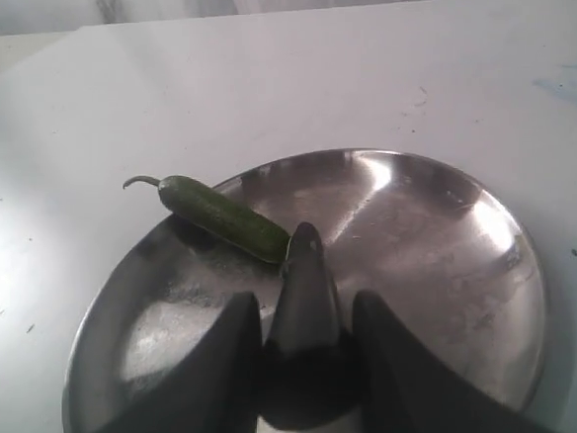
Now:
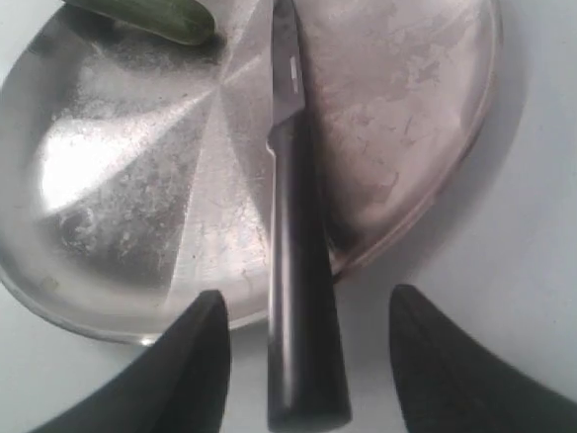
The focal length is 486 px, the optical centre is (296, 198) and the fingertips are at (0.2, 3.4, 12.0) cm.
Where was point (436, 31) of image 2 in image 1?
[489, 284]
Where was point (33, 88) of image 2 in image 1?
[131, 285]
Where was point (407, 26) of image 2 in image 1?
[463, 275]
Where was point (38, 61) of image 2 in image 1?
[140, 262]
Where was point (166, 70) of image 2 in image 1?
[249, 282]
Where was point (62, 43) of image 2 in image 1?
[164, 246]
